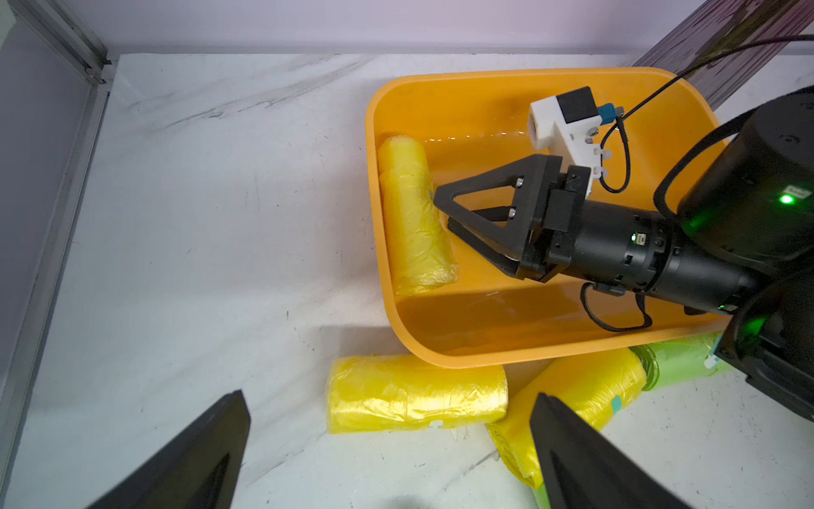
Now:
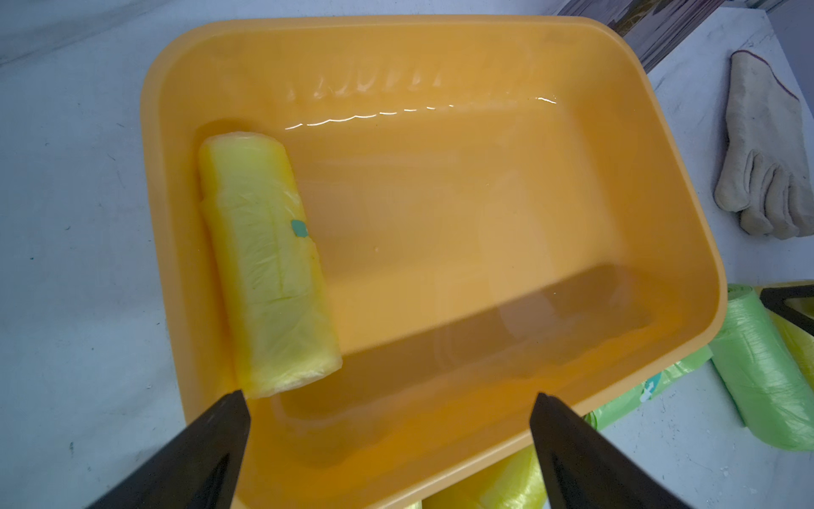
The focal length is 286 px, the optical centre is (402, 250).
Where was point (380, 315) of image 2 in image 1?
[476, 271]
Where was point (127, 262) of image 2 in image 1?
[324, 213]
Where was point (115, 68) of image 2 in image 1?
[326, 105]
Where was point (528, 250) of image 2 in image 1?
hidden
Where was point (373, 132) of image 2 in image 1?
[478, 147]
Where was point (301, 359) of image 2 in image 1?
[434, 269]
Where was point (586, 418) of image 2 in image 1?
[649, 367]
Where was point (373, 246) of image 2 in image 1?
hidden
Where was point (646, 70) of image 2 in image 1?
[713, 105]
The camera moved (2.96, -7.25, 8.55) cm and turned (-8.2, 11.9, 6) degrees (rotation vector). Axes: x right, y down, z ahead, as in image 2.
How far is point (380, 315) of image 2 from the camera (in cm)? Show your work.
In image 1: (476, 271)
Lens distortion: small
Without the rotation = (476, 271) rotated by (8.2, -11.9, -6) degrees = (415, 225)
Parallax in y = 225 − 315 = -90 px
Pixels from centre = 225 − 250 = -25 px
Depth = (focal length × move down − pixels from centre × move ahead) / parallax = (286 × (-7.25) − (-25) × 8.55) / (-90) = (-2073.5 − (-213.75)) / (-90) = -1859.75 / (-90) = 20.7 cm
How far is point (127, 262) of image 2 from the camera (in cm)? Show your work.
In image 1: (324, 213)
Lens distortion: small
Without the rotation = (324, 213) rotated by (8.2, -11.9, -6) degrees = (246, 178)
Parallax in x = 246 − 127 = 119 px
Pixels from centre = 246 − 402 = -156 px
Depth = (focal length × move right − pixels from centre × move ahead) / parallax = (286 × 2.96 − (-156) × 8.55) / 119 = (846.56 − (-1333.8)) / 119 = 2180.36 / 119 = 18.3 cm
